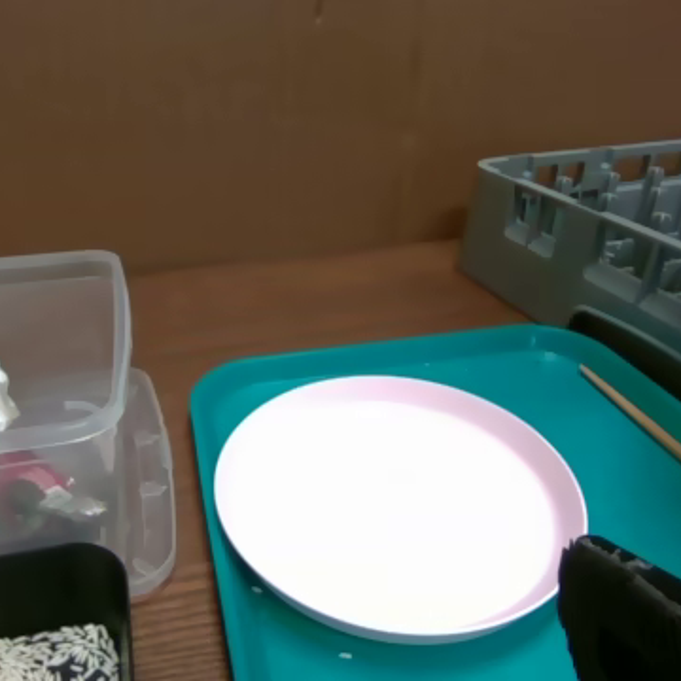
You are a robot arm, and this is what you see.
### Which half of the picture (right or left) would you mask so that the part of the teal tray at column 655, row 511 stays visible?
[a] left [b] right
[a]

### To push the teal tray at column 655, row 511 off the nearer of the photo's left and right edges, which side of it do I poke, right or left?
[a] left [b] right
[a]

